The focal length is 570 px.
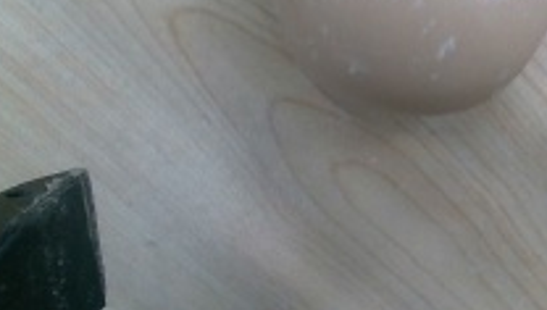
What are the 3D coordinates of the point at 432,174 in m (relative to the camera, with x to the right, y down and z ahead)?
(0.039, 0.005, 0.135)

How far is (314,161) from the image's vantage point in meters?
0.139

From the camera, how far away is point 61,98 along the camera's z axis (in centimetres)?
14.5

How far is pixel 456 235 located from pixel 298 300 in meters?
0.046

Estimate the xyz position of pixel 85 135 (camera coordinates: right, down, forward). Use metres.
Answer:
(-0.045, -0.005, 0.148)

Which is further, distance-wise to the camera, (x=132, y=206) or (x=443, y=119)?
(x=132, y=206)

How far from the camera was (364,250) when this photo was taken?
0.479ft

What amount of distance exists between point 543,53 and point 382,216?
54 millimetres

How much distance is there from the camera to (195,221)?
15.1 cm

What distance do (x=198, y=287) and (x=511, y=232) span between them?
0.275ft

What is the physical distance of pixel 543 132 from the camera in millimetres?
127

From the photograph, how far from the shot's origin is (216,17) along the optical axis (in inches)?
5.19

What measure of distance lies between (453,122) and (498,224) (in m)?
0.029

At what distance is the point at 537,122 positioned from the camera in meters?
0.127

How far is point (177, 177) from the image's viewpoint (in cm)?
14.7

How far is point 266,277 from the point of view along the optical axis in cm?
15.3

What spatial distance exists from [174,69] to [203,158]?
2.3cm

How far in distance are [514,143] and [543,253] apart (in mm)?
31

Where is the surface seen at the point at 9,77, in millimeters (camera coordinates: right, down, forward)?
(-62, -18, 146)
